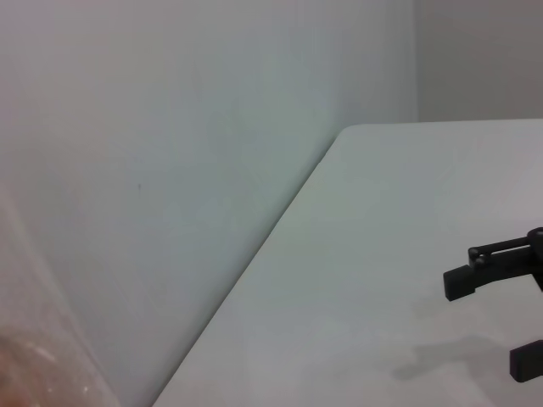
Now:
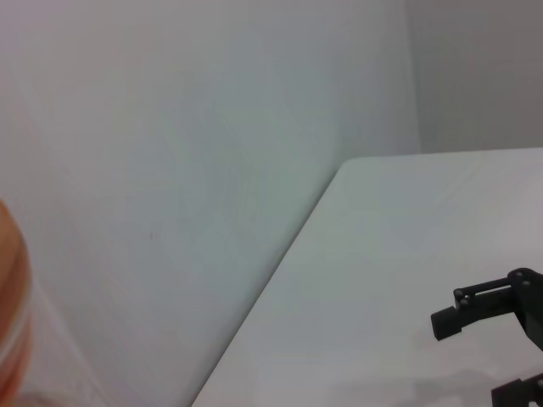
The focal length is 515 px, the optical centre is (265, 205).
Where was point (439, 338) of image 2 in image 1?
[450, 299]
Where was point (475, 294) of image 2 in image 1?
[491, 253]
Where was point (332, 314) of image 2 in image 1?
[331, 279]
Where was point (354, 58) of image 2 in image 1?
[358, 18]
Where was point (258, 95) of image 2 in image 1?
[258, 48]
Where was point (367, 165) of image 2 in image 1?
[369, 131]
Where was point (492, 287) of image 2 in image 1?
[510, 247]
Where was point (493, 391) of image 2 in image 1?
[512, 352]
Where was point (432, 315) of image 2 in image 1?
[444, 274]
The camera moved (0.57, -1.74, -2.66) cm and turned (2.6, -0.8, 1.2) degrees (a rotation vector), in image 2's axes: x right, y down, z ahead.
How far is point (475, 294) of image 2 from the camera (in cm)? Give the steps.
In image 1: (491, 253)
Lens distortion: small
Without the rotation = (491, 253) rotated by (-2.6, 0.8, -1.2) degrees = (502, 272)
Parallax in x = 502 - 475 = 27 px
Pixels from centre = 502 - 265 = 237 px
Depth = (focal length * move right - pixels from centre * move ahead) / parallax = (515 * 0.57 - 237 * (-2.66)) / 27 = (293.55 - (-630.42)) / 27 = 923.97 / 27 = 34.2 cm
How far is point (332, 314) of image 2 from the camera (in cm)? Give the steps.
In image 1: (331, 279)
Lens distortion: small
Without the rotation = (331, 279) rotated by (-2.6, 0.8, -1.2) degrees = (341, 302)
Parallax in y = 302 - 314 = -12 px
Pixels from centre = 302 - 205 = 97 px
Depth = (focal length * move down - pixels from centre * move ahead) / parallax = (515 * (-1.74) - 97 * (-2.66)) / (-12) = (-896.1 - (-258.02)) / (-12) = -638.08 / (-12) = 53.2 cm
